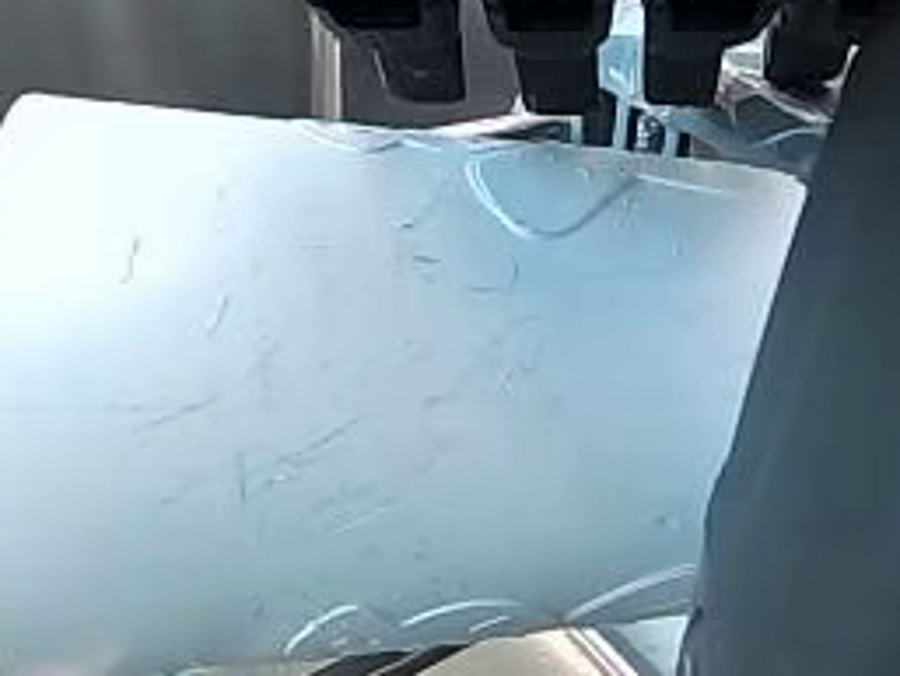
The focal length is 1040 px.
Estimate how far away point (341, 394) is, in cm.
9.0
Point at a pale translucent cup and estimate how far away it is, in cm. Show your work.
Pixel: (348, 383)
Edge pixels: (347, 652), (393, 132)
Apparent span = sqrt((393 - 347)^2 + (652 - 132)^2) = 522 px
Physical span: about 4.9 cm
Depth = focal length * physical span / apparent span = 1040 * 4.9 / 522 = 9.8 cm
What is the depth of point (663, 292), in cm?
10.1
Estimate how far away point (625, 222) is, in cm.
10.3
